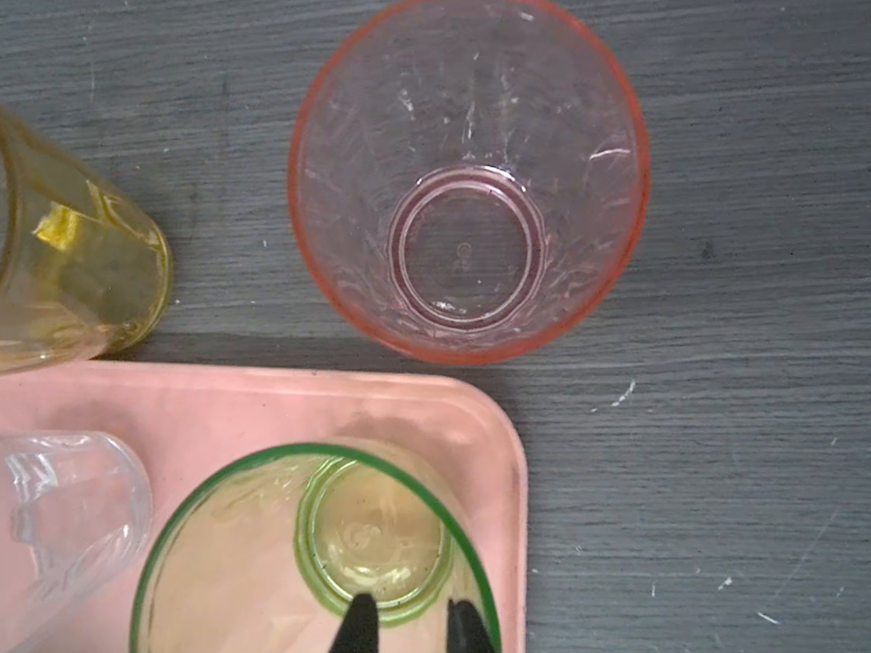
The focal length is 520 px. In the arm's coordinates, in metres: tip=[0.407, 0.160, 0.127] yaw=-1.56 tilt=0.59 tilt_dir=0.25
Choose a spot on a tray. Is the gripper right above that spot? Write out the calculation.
Tray: pixel (190, 414)
Spot straight below the gripper: (456, 498)
Gap right in the image: about -0.109 m
Gap up in the image: about 0.030 m
Image right, in the arm's axes = (cos(yaw), sin(yaw)) = (cos(-1.56), sin(-1.56)) = (0.011, -1.000)
Image up, in the arm's axes = (-sin(yaw), cos(yaw)) = (1.000, 0.011)
Move = gap right * image right + gap up * image up = -0.109 * (0.011, -1.000) + 0.030 * (1.000, 0.011) = (0.029, 0.109) m
Goal = tip + move = (0.407, 0.160) + (0.029, 0.109) = (0.436, 0.269) m
Distance to move = sqrt(0.029^2 + 0.109^2) = 0.113 m
Lined up (within 0.02 m)? 0.113 >= 0.02, so no
